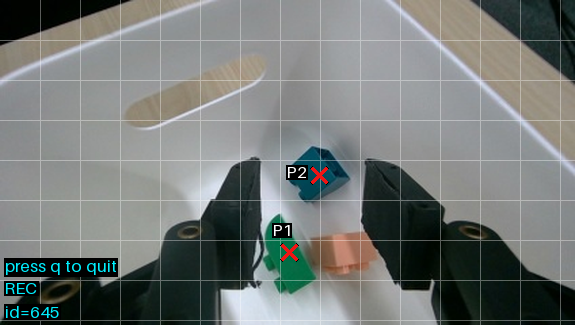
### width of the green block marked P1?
I'd put it at 21 mm.

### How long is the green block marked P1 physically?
My estimate is 47 mm.

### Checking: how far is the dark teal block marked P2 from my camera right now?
Close to 218 mm.

